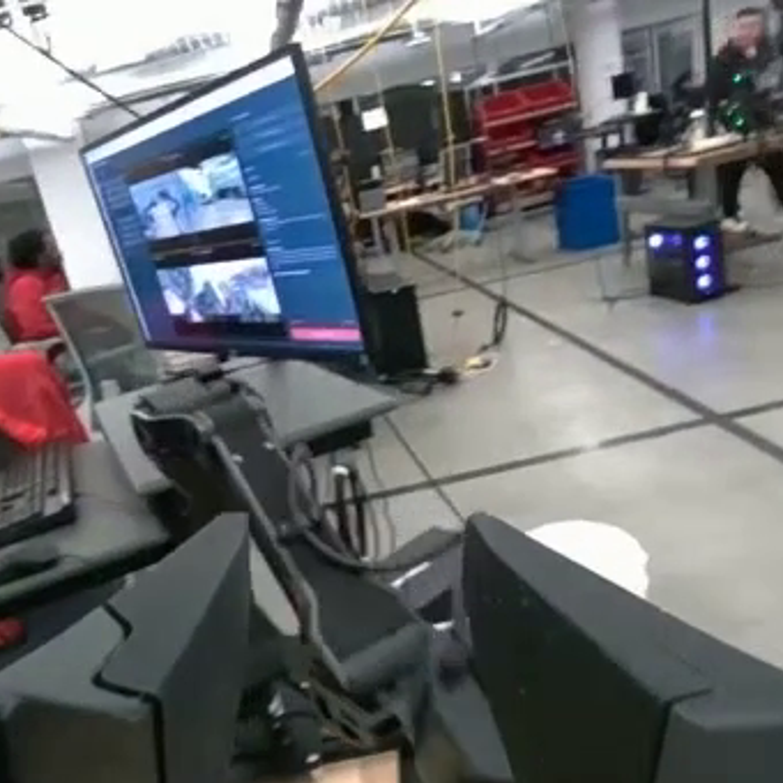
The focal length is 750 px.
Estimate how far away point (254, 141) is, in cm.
103.9
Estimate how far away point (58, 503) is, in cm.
129.0
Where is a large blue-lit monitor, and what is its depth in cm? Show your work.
Position in the image: (210, 183)
Edge pixels: (190, 95), (253, 352)
Span in pixels = √((253 - 190)² + (352 - 95)²) = 265 px
True span ≈ 41.4 cm
Depth = focal length · true span / span in pixels = 750 · 41.4 / 265 = 117.2 cm
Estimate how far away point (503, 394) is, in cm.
400.3
